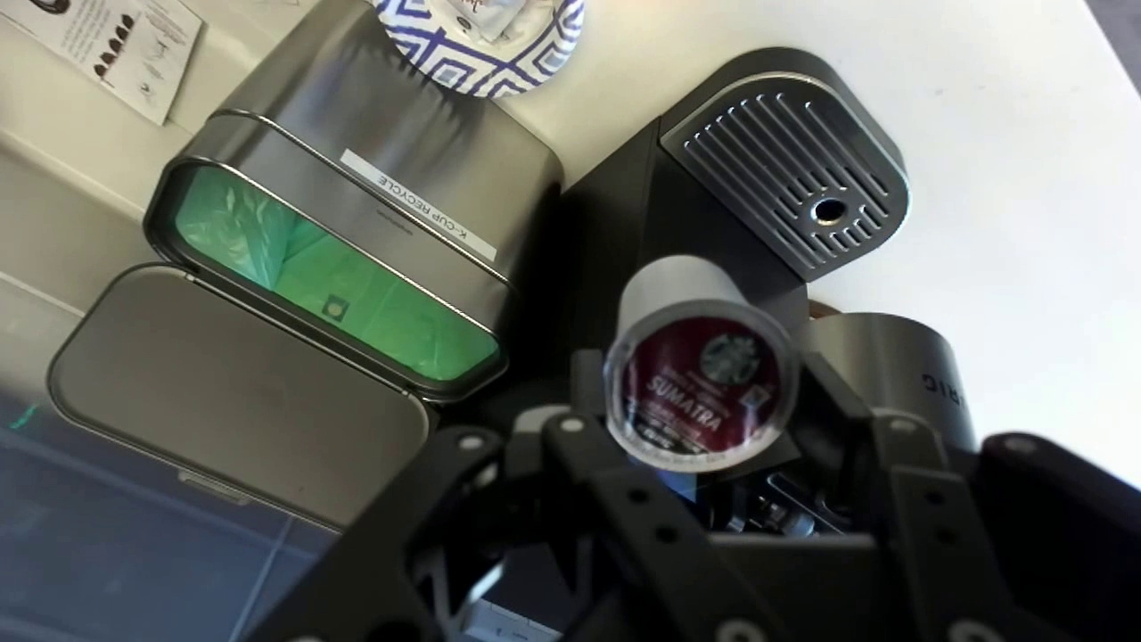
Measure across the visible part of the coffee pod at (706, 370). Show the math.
Actual span ≈ 4.6 cm
Edges: (612, 347), (796, 392)
Span in the image = sqrt((796 - 612)^2 + (392 - 347)^2) = 189 px
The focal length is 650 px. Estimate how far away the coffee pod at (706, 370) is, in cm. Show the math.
Depth = focal length * actual span / span in the image = 650 * 4.6 / 189 = 15.8 cm
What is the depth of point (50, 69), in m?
0.56
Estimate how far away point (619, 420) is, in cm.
15.9
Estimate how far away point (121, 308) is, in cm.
40.7
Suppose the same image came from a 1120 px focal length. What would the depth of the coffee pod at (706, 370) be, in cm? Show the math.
Depth = focal length * actual span / span in the image = 1120 * 4.6 / 189 = 27.3 cm
